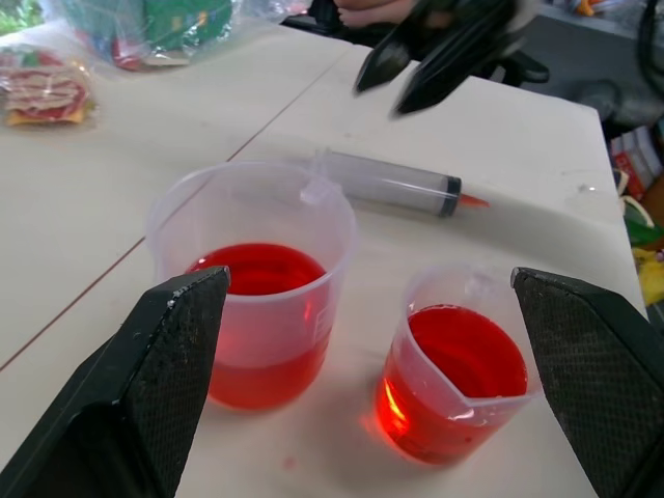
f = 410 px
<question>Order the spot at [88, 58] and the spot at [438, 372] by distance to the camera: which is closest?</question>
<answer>the spot at [438, 372]</answer>
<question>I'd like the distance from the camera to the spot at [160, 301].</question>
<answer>~7.3 centimetres</answer>
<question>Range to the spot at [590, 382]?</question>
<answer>~7.1 centimetres</answer>
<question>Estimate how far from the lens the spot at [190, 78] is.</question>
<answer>~49.6 centimetres</answer>
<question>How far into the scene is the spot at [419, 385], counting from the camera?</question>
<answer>~18.0 centimetres</answer>
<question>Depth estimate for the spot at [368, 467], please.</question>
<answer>~20.9 centimetres</answer>
